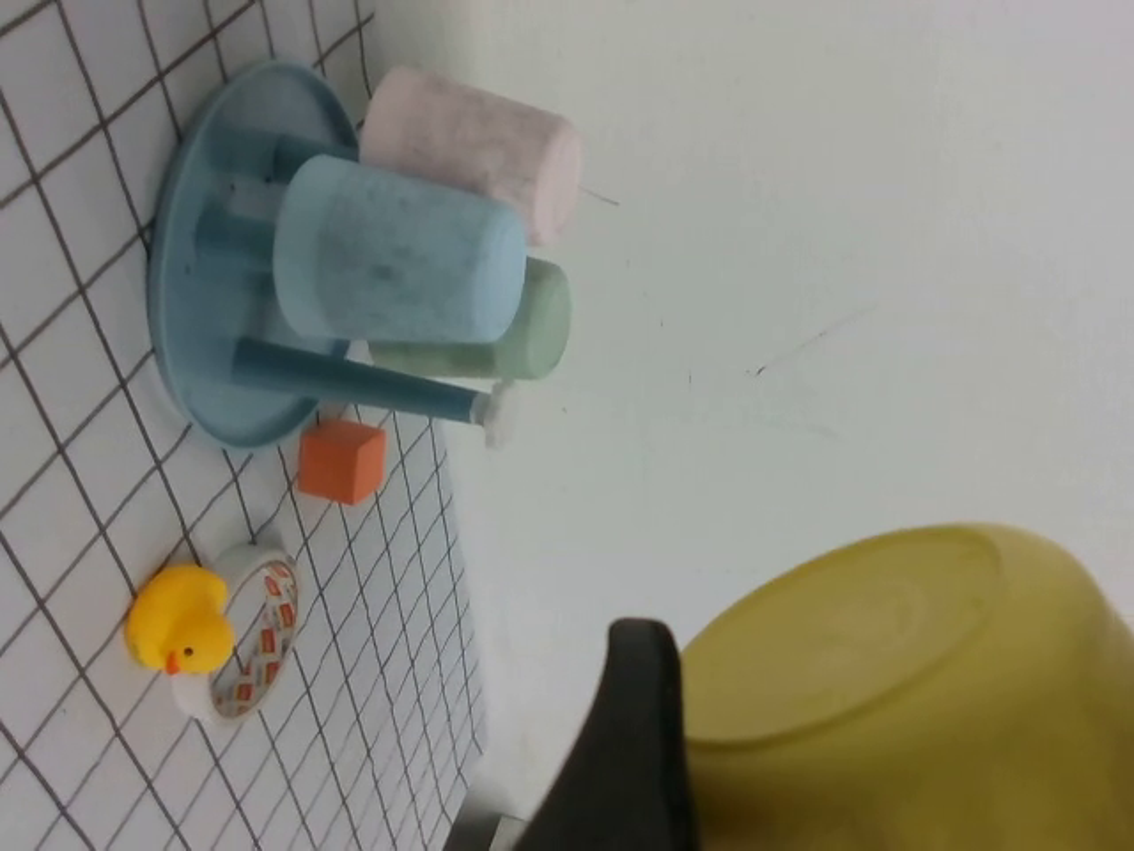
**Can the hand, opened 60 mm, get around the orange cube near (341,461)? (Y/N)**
Y

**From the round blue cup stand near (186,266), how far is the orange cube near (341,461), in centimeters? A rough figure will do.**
15 cm

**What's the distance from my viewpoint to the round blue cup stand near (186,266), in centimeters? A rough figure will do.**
43 cm

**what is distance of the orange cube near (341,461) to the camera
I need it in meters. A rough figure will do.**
0.56 m

